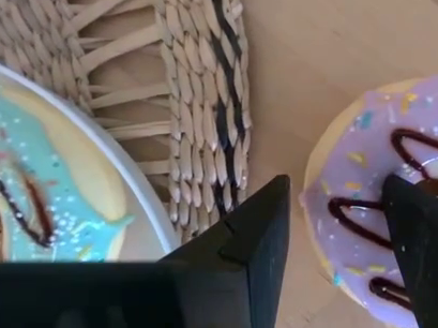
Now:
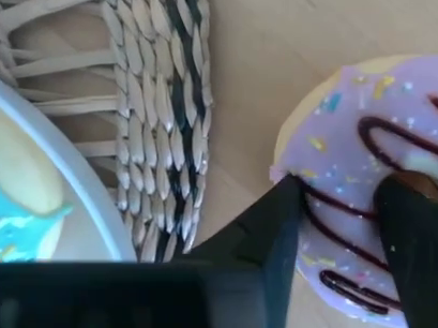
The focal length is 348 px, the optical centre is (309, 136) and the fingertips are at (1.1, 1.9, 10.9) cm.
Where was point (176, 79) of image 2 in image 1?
[220, 106]
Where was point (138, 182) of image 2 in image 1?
[187, 197]
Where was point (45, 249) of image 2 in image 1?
[113, 251]
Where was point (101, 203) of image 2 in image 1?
[157, 212]
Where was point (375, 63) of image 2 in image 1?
[397, 85]
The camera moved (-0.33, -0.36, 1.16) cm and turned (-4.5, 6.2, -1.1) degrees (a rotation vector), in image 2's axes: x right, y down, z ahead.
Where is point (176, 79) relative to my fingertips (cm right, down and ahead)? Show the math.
Same point in image 1: (220, 106)
Lens distortion: small
Corrected for the turn = (220, 106) rotated by (4.5, -6.2, 1.1) degrees = (178, 74)
Parallax in y = 74 − 79 = -5 px, too small to triangulate
Depth ≈ 10.8 cm
Right of the camera = (x − centre x) × depth ÷ focal length = (176 − 309) × 10.8 ÷ 348 = -4.1 cm
Down from the camera = (y − centre y) × depth ÷ focal length = (79 − 136) × 10.8 ÷ 348 = -1.8 cm
Offset = (right, down, depth) − fingertips = (-4.1, -1.8, 10.8) − (1.1, 1.9, 10.9) = (-5.2, -3.7, -0.1) cm
Would the fingertips close on that exact spot? no
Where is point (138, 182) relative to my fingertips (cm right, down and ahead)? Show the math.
Same point in image 1: (187, 197)
Lens distortion: small
Corrected for the turn = (187, 197) rotated by (4.5, -6.2, 1.1) degrees = (143, 168)
Parallax in y = 168 − 182 = -14 px
Pixels from centre = 168 − 136 = 32 px
Depth = (focal length × move down − pixels from centre × move ahead) ÷ parallax = (348 × (-0.36) − 32 × 1.16) ÷ (-14) = (-125.28 − 37.12) ÷ (-14) = -162.4 ÷ (-14) = 11.6 cm
Right of the camera = (x − centre x) × depth ÷ focal length = (138 − 309) × 11.6 ÷ 348 = -5.7 cm
Down from the camera = (y − centre y) × depth ÷ focal length = (182 − 136) × 11.6 ÷ 348 = 1.5 cm
Offset = (right, down, depth) − fingertips = (-5.7, 1.5, 11.6) − (1.1, 1.9, 10.9) = (-6.8, -0.4, 0.7) cm
Would the fingertips close on that exact spot? no
